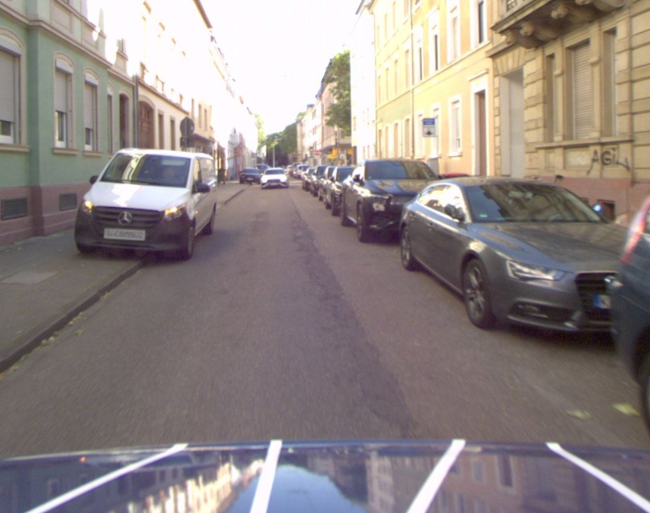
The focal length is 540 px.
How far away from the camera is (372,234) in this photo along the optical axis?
10396 millimetres

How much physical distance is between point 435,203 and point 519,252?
6.96 ft

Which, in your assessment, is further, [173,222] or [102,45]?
[102,45]

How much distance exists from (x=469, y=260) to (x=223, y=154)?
41486 mm

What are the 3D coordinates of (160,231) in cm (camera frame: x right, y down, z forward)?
(-263, -40, 835)

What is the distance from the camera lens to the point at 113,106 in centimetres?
1568

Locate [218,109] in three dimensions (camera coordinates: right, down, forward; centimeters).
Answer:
(-945, -1280, 4520)

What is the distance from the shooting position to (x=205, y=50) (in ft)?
116

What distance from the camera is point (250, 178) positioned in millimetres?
45874

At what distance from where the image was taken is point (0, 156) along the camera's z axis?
9188 mm

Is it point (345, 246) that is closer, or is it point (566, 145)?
point (345, 246)

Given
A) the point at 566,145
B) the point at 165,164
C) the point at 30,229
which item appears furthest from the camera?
the point at 566,145

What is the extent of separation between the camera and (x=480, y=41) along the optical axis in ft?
56.7

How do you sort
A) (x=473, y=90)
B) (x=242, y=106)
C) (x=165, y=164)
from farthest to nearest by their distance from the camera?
(x=242, y=106)
(x=473, y=90)
(x=165, y=164)

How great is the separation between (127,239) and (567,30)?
1011cm

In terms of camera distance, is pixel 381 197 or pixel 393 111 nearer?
pixel 381 197

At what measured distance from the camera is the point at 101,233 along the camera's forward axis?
26.7 feet

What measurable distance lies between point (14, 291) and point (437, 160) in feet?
54.8

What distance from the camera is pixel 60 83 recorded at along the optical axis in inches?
451

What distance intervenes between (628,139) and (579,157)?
1.72 meters

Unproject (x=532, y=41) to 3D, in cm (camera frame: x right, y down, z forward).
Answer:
(480, -504, 1250)

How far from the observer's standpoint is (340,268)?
28.8 feet

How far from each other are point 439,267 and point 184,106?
2477cm
